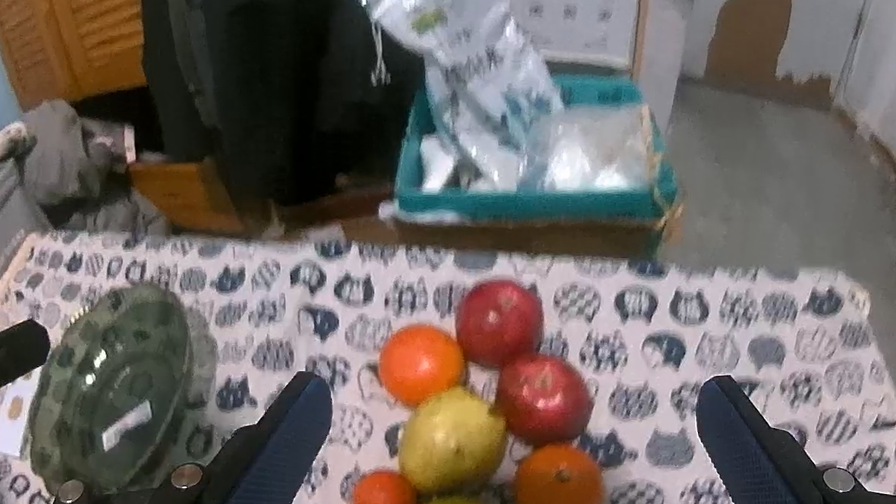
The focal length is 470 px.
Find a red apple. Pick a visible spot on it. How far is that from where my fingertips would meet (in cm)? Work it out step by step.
Where the fingertips would meet: pixel (517, 381), depth ≈ 12.9 cm
Red apple: pixel (498, 324), depth ≈ 34.0 cm
Forward = object depth - fingertip depth = 34.0 - 12.9 = 21.1 cm
Right of the fingertips ≈ -1.3 cm
Down from the fingertips ≈ 1.6 cm
Total distance = √(forward² + right² + down²) = √(21.1² + (-1.3)² + 1.6²) = 21.2 cm
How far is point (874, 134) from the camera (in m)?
1.30
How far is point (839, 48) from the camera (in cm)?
131.9
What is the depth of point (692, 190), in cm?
113.1
